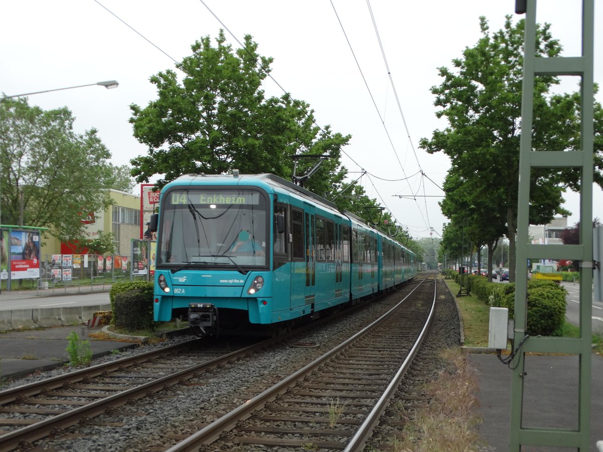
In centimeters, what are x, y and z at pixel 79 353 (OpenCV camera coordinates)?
(-374, 214, 1087)

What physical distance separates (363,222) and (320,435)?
20.4 meters

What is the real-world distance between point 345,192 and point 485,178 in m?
32.9

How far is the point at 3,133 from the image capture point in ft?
148

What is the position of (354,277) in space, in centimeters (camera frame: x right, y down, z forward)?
(181, 178, 2227)

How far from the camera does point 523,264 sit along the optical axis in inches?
183

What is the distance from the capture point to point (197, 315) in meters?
11.8

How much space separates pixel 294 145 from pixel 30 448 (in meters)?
32.0

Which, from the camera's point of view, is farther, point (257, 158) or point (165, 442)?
point (257, 158)

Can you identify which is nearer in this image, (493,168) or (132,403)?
(132,403)

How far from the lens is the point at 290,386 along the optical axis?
350 inches

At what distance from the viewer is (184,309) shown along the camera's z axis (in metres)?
12.2

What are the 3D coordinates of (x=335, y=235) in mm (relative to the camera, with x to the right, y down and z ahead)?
(987, 281, 18531)

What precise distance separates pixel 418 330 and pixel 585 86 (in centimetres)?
1334

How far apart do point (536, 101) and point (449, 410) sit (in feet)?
42.9

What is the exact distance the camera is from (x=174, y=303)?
12.1 m

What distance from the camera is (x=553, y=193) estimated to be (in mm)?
19875

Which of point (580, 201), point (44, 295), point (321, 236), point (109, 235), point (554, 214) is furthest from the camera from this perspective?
point (109, 235)

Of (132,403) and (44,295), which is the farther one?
(44,295)

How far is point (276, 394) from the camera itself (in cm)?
830

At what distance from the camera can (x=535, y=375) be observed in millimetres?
9656

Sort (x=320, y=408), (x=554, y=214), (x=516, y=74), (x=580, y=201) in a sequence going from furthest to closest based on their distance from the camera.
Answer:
(x=554, y=214), (x=516, y=74), (x=320, y=408), (x=580, y=201)

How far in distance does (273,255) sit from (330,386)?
354 cm
